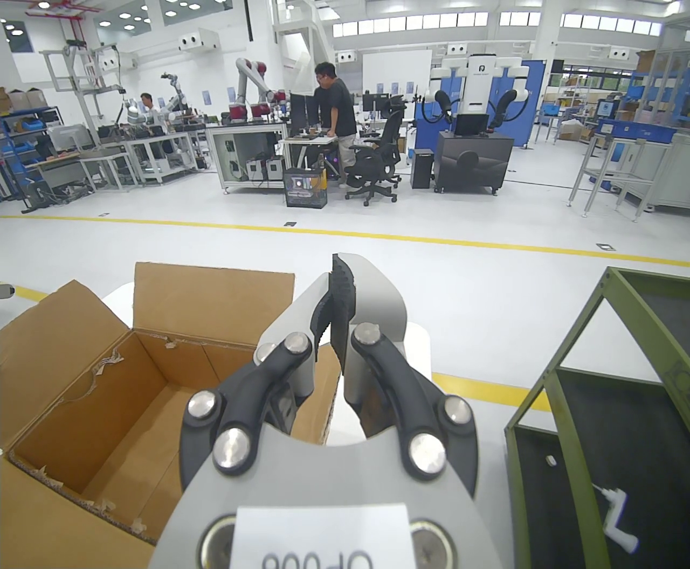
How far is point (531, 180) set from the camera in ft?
11.363

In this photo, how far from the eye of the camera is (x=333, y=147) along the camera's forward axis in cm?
335.0

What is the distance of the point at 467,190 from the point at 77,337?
12.301ft

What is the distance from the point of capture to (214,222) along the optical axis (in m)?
2.900

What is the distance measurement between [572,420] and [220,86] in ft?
21.825

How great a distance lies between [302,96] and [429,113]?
1.877 metres

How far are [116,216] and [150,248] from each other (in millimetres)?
1411

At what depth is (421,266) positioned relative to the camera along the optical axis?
1.943m

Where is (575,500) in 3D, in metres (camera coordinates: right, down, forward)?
(0.483, 0.444, 0.456)

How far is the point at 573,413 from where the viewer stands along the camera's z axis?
1.926 feet

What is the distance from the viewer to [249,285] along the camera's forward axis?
0.401 m

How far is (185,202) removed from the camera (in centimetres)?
355.8

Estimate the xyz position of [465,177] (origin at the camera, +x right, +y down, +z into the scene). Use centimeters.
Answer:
(156.7, -121.7, 304.1)

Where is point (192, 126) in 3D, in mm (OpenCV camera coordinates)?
(-2488, -2653, 4397)

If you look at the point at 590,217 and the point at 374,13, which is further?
the point at 374,13

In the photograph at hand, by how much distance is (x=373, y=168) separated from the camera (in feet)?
9.708

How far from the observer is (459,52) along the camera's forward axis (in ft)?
15.887

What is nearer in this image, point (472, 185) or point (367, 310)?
point (367, 310)

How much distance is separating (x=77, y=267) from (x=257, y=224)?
1625 millimetres

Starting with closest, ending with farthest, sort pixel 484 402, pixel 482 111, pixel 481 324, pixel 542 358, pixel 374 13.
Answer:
pixel 484 402, pixel 542 358, pixel 481 324, pixel 482 111, pixel 374 13

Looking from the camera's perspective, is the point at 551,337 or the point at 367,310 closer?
the point at 367,310

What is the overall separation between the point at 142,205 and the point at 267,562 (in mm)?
4580

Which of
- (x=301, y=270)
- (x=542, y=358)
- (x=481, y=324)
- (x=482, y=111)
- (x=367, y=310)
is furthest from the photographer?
(x=482, y=111)
